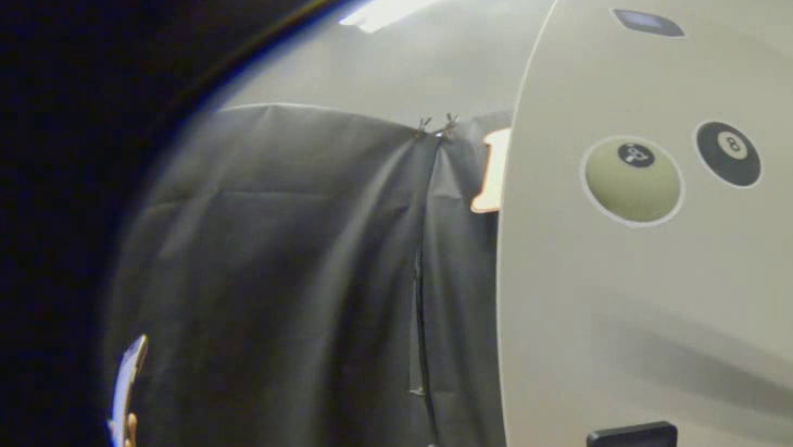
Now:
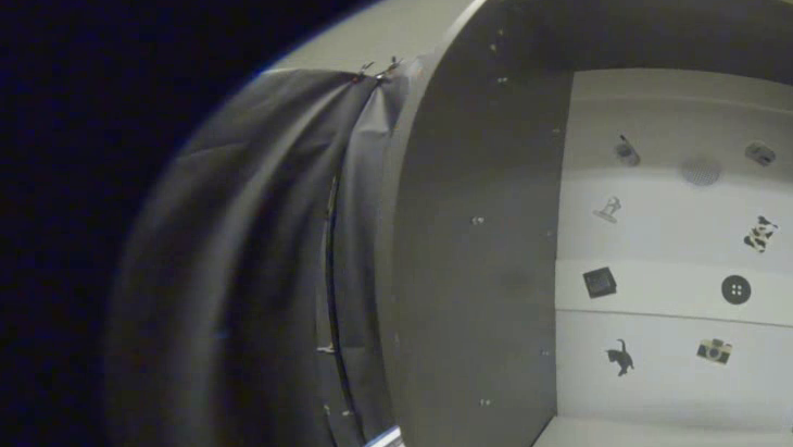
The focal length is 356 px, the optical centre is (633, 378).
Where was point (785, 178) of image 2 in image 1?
hidden
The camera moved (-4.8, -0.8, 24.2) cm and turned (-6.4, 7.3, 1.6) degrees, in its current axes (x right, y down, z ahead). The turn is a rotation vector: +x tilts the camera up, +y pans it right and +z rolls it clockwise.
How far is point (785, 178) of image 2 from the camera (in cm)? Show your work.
Same point in image 1: hidden, so can't triangulate
Depth ≈ 37.0 cm
